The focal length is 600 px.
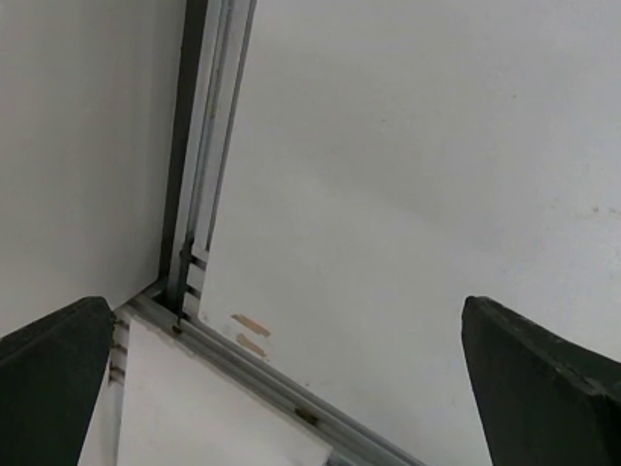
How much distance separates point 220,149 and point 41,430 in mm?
284

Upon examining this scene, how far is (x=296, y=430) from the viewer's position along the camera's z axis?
0.432m

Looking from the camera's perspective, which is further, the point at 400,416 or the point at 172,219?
the point at 172,219

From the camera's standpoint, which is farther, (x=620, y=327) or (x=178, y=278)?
(x=178, y=278)

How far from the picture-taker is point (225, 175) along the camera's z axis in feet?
1.228

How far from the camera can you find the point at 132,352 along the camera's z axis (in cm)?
49.9

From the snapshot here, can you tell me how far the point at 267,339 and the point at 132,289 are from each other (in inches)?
5.92

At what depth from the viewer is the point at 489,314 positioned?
0.414 ft

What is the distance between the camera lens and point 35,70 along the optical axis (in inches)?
12.31

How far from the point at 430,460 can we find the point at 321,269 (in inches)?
5.75

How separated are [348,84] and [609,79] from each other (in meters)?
0.122

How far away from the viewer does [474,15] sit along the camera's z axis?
0.264 meters

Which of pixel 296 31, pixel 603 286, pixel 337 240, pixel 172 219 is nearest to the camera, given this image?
pixel 603 286

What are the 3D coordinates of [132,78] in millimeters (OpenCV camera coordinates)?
(-116, -101, 387)

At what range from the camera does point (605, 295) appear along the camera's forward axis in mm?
284

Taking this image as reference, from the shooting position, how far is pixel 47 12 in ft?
0.999

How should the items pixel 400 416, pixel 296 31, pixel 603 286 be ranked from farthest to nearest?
pixel 400 416 → pixel 296 31 → pixel 603 286

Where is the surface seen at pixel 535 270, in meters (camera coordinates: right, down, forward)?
(0.112, 0.019, 0.297)

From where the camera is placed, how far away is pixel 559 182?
0.898ft

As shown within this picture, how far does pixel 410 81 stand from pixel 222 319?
0.741 feet

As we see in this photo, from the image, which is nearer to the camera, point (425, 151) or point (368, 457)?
point (425, 151)

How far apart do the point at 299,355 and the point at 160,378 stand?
154 mm

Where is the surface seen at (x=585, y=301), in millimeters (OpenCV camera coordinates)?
(134, 33, 290)
